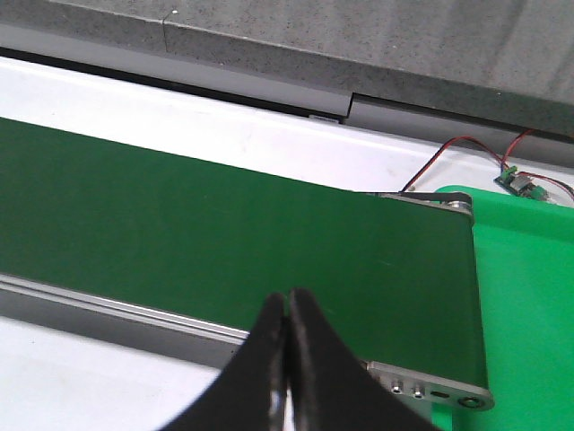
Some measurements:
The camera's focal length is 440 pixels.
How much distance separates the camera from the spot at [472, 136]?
Roughly 538 mm

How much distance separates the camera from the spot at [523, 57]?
Roughly 526 mm

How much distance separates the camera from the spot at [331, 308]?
Roughly 307 mm

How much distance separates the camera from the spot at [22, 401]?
Roughly 314 mm

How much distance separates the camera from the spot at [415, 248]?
Roughly 348 mm

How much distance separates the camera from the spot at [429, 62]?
Roughly 496 mm

